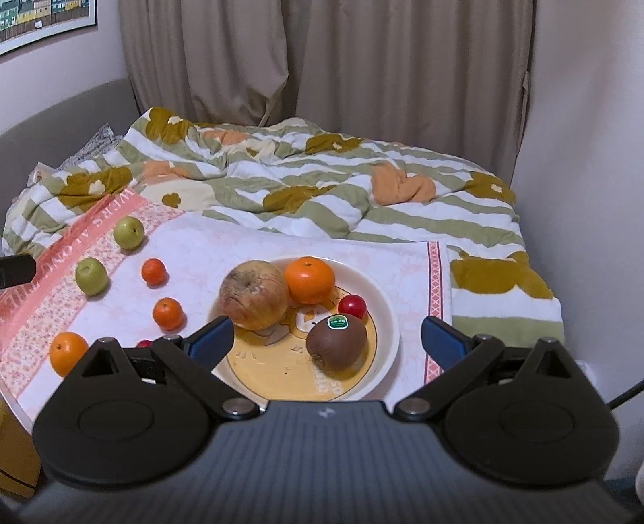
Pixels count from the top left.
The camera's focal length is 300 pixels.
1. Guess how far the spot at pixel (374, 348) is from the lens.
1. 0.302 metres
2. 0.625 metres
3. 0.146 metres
1. 0.302 metres
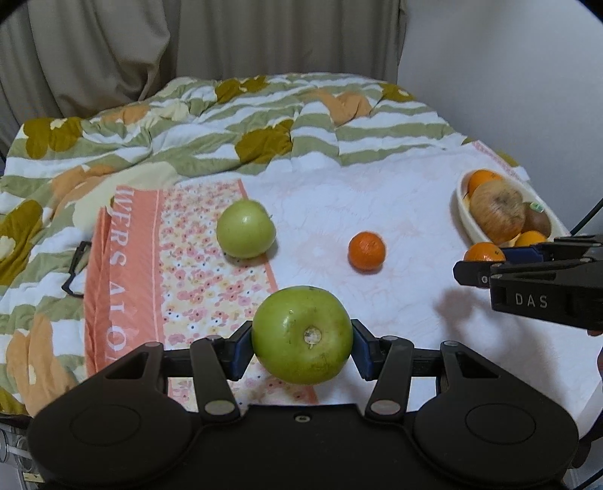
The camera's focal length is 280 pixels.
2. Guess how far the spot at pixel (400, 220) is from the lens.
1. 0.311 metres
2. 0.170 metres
1. 0.311 metres
